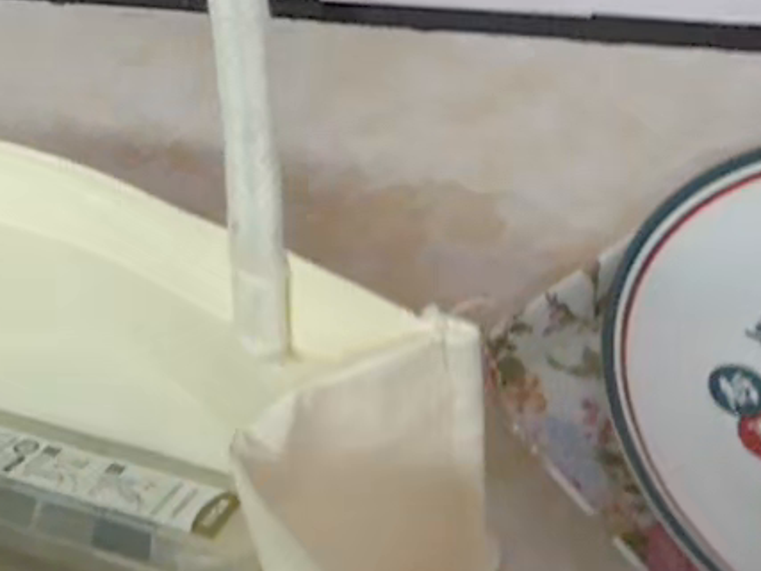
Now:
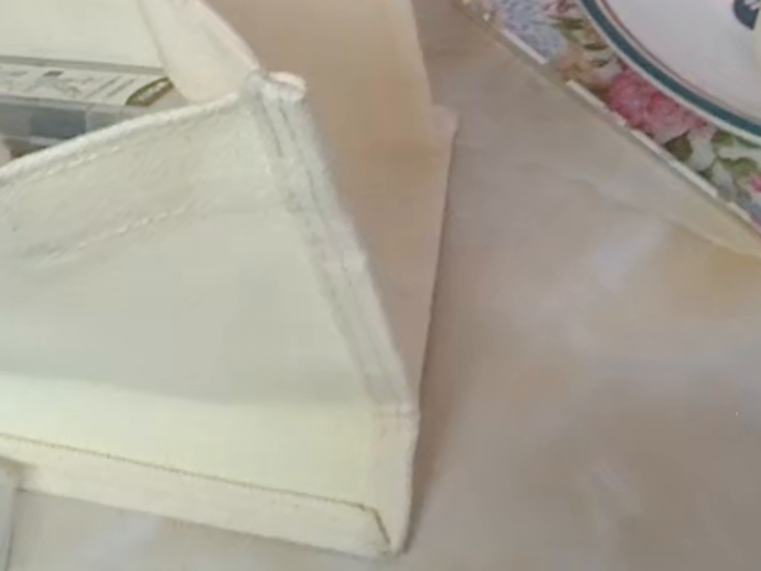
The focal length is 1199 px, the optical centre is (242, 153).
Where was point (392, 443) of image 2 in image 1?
out of view
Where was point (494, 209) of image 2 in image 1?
out of view
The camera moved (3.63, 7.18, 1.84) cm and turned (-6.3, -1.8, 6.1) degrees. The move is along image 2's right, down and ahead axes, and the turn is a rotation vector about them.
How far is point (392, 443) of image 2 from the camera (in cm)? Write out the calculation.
In image 1: out of view, so can't triangulate
Depth by eye ≈ 29.0 cm
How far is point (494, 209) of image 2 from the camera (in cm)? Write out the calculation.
In image 1: out of view, so can't triangulate
Depth by eye ≈ 33.6 cm
